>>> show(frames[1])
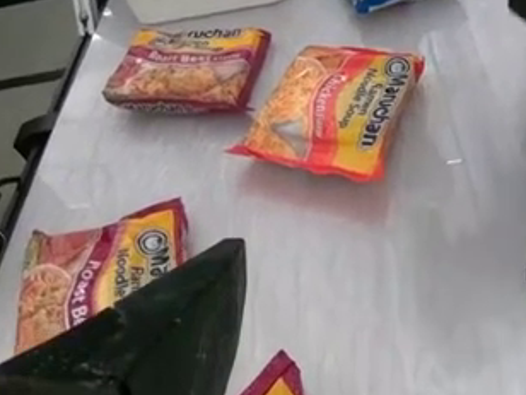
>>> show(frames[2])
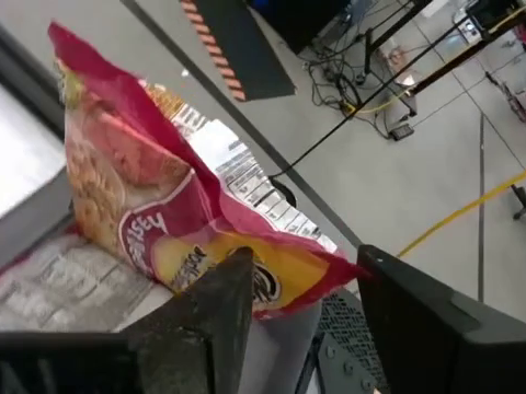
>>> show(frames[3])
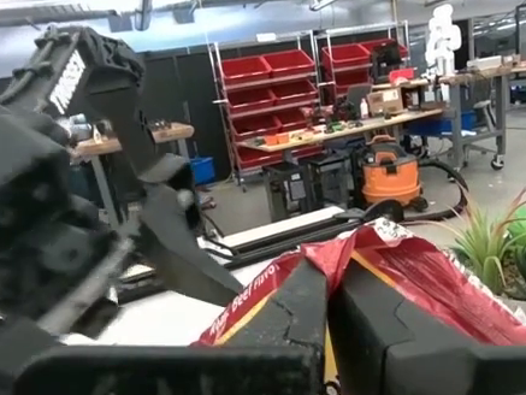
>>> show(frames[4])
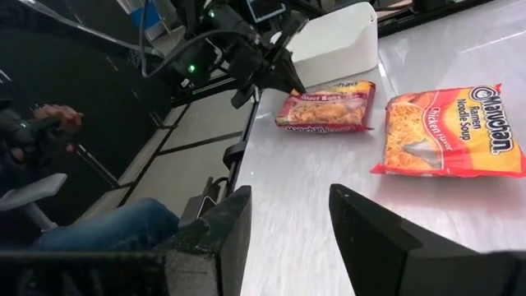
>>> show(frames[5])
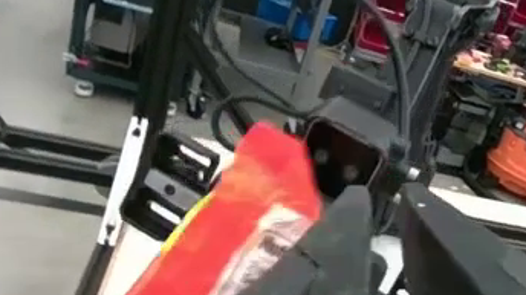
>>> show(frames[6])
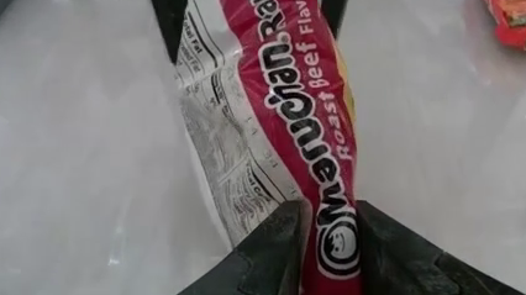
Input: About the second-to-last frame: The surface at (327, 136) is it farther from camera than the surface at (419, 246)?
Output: yes
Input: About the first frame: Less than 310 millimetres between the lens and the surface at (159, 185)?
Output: no
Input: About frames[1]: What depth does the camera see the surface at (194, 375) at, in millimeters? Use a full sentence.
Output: The camera sees the surface at (194, 375) at a depth of 81 millimetres.
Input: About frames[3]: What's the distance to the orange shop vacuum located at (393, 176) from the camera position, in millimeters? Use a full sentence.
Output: From where the picture was taken, the orange shop vacuum located at (393, 176) is about 3007 millimetres away.
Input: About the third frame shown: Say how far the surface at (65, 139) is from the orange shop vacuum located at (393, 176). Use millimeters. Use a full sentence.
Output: From the surface at (65, 139) to the orange shop vacuum located at (393, 176) it is 3034 millimetres.
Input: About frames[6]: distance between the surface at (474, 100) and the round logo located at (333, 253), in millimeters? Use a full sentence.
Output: The straight-line distance between the surface at (474, 100) and the round logo located at (333, 253) is 204 millimetres.
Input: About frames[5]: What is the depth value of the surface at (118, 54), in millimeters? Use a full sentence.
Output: The distance between the lens and the surface at (118, 54) is 2846 millimetres.
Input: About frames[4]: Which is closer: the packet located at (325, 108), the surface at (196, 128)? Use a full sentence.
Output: Depth-wise, of the packet located at (325, 108) and the surface at (196, 128), the nearer is the packet located at (325, 108).
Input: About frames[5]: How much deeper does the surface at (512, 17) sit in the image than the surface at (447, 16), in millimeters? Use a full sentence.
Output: Seen from the camera, the surface at (512, 17) lies further off than the surface at (447, 16) by about 3953 millimetres.
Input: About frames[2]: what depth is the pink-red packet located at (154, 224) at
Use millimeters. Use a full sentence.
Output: The pink-red packet located at (154, 224) appears at a camera distance of 136 millimetres.
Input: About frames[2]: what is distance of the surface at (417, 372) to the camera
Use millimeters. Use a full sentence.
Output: The camera is separated from the surface at (417, 372) by 70 millimetres.
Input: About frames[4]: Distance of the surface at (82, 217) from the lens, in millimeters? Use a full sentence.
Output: The camera's distance to the surface at (82, 217) comes out to 1938 millimetres.
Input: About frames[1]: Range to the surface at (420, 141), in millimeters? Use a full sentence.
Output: The distance from the camera to the surface at (420, 141) is 413 millimetres.
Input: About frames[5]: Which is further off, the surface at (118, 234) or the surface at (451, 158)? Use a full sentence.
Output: Of the surface at (118, 234) and the surface at (451, 158), the one farther from the camera is the surface at (451, 158).
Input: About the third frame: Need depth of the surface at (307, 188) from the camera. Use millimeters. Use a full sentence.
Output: Relative to the camera, the surface at (307, 188) sits at a depth of 3112 millimetres.
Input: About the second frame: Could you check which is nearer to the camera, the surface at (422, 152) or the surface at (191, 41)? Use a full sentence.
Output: Measured from the camera, the closer of the surface at (422, 152) and the surface at (191, 41) is the surface at (191, 41).
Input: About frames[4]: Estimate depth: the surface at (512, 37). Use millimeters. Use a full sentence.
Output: Looking through the camera, the surface at (512, 37) is about 381 millimetres away.
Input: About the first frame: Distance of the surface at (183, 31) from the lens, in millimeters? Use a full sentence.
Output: The surface at (183, 31) appears at a camera distance of 593 millimetres.
